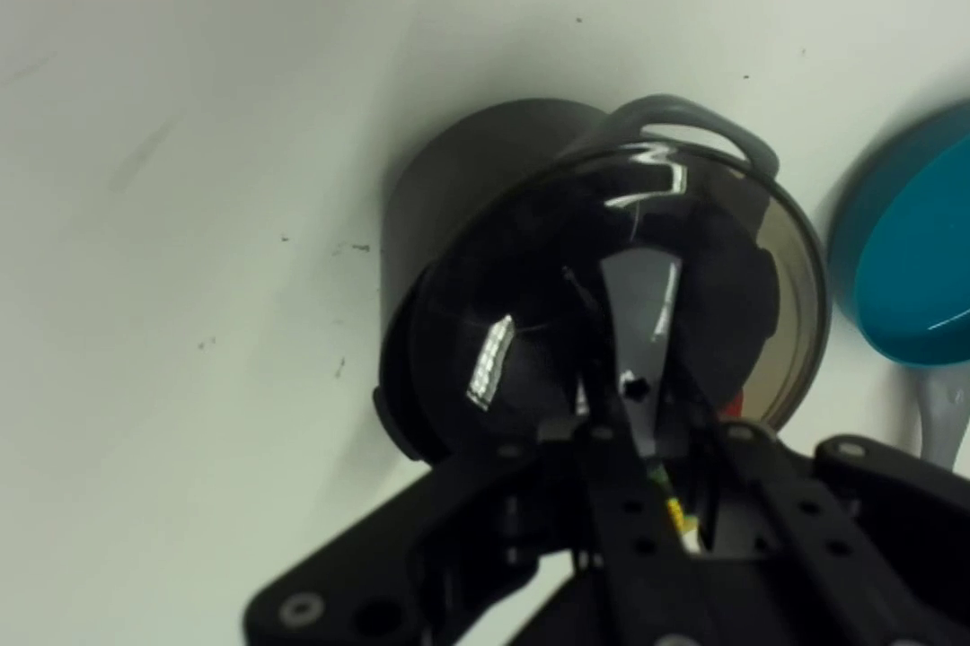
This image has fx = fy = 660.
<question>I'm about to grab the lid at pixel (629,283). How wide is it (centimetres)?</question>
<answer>7.1cm.</answer>
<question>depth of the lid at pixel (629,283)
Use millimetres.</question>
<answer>156mm.</answer>
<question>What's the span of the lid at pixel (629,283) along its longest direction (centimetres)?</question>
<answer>10.9cm.</answer>
